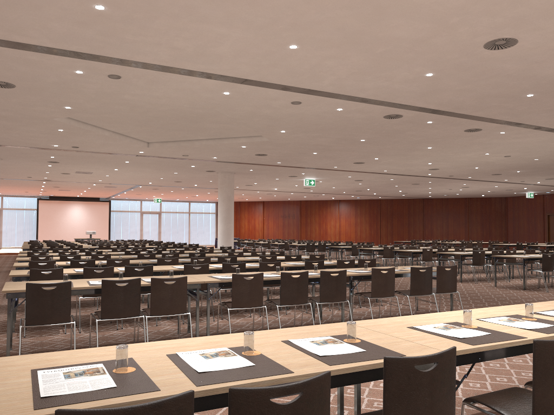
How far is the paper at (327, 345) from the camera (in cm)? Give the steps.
Edge pixels: (289, 339), (365, 350)
True size ≈ 43.2 cm
Size in pixels = √((365 - 289)² + (350 - 339)²) = 77 px
Focal length ≈ 480 px
Distance from the camera = focal length × true size / size in pixels = 480 × 43.2 / 77 = 269.3 cm
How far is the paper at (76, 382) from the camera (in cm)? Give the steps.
Edge pixels: (38, 386), (111, 377)
True size ≈ 32.1 cm
Size in pixels = √((111 - 38)² + (386 - 377)²) = 74 px
Distance from the camera = focal length × true size / size in pixels = 480 × 32.1 / 74 = 208.2 cm
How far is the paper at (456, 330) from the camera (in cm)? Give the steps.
Edge pixels: (413, 326), (489, 333)
True size ≈ 50.0 cm
Size in pixels = √((489 - 413)² + (333 - 326)²) = 76 px
Distance from the camera = focal length × true size / size in pixels = 480 × 50.0 / 76 = 315.8 cm
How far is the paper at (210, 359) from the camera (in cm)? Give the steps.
Edge pixels: (176, 353), (254, 364)
True size ≈ 39.4 cm
Size in pixels = √((254 - 176)² + (364 - 353)²) = 79 px
Distance from the camera = focal length × true size / size in pixels = 480 × 39.4 / 79 = 239.4 cm
